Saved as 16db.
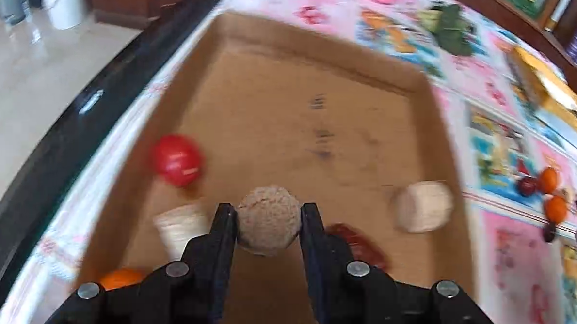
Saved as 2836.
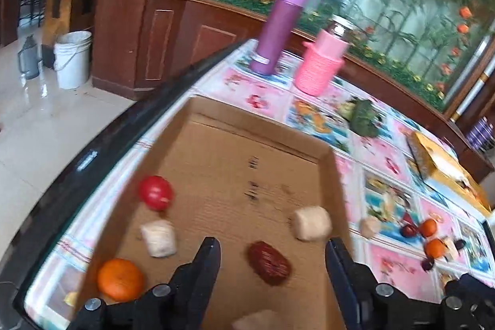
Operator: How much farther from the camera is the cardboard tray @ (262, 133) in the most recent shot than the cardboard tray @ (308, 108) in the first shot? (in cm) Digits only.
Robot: 8.4
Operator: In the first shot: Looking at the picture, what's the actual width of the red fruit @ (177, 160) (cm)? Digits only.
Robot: 3.3
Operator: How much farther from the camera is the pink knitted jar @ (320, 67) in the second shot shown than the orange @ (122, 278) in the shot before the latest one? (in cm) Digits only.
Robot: 35.1
